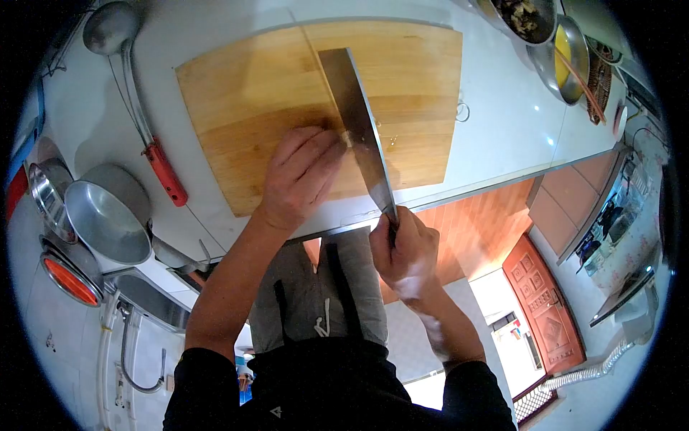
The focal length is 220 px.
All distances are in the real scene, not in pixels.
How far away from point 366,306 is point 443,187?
0.339 metres

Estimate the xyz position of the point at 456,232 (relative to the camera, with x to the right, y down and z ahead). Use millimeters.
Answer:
(1020, 146, 1778)

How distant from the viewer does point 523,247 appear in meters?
1.976

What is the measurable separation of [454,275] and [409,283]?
2.470m

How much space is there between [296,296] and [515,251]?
2.888 meters

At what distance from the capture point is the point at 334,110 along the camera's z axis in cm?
22.0

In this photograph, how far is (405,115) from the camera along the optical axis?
0.246 m

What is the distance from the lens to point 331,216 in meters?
0.381

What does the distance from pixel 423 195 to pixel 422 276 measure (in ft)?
0.568

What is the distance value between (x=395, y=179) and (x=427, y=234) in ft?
0.378

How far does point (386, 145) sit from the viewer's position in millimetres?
277

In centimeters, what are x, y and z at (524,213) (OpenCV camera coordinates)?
(186.8, -2.5, 169.4)

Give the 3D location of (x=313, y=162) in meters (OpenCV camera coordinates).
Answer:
(-0.028, -0.053, 0.217)

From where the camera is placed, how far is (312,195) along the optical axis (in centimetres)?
22.2

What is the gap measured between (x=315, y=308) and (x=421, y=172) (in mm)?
363

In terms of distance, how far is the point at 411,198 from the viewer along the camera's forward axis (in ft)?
1.203

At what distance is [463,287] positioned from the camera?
2.204 metres

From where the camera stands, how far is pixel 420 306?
0.263 metres
